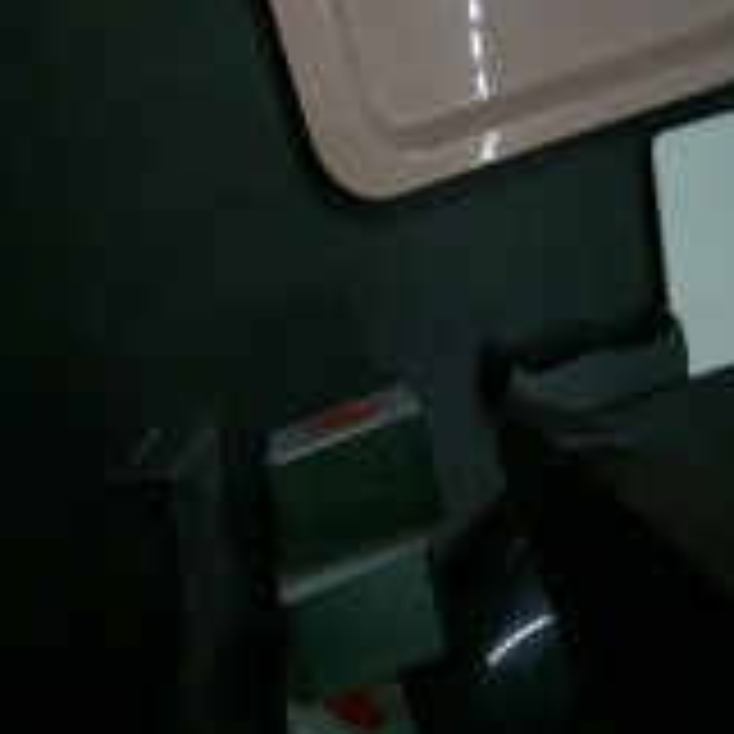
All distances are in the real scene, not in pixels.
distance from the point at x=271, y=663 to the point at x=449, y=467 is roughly 0.066 m
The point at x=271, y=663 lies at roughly 0.204 m from the camera.
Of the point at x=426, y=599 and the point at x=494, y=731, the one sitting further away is the point at x=494, y=731.
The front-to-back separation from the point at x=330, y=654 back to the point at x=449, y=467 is 0.034 m.
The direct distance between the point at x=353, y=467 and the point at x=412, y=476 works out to 0.014 m.
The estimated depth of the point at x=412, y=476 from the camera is 0.173 m.
